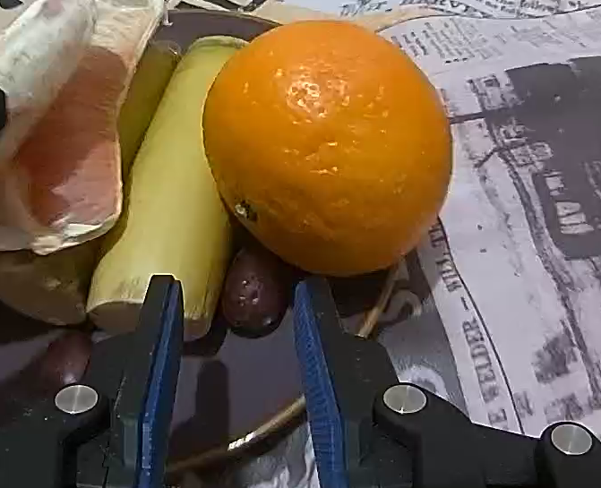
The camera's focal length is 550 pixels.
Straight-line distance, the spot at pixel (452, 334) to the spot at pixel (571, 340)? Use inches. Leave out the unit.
1.5

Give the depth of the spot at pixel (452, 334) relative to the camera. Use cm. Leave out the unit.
15.6

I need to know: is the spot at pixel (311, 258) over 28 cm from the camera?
nope

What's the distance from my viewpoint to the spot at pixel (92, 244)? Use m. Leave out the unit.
0.150

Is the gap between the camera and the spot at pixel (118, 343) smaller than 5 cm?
nope

